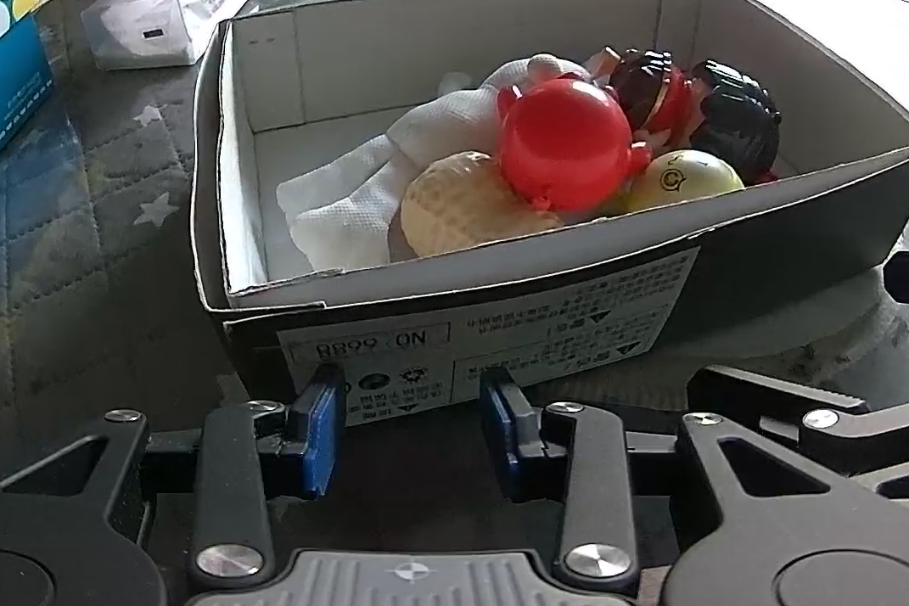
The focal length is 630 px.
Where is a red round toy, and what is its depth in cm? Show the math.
Location: (563, 144)
Edges: (504, 179), (620, 105)
Size in pixels = sqrt((620 - 504)^2 + (179 - 105)^2) = 138 px
True size: about 5.0 cm
Depth = focal length * true size / size in pixels = 630 * 5.0 / 138 = 22.8 cm
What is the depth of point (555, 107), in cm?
21.3
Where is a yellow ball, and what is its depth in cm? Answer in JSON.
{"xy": [687, 178], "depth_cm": 20.9}
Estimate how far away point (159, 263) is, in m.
0.266
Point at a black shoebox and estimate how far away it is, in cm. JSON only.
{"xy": [810, 250], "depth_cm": 19.8}
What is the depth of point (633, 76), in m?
0.256
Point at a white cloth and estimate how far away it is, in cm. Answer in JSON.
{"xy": [360, 182], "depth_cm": 25.0}
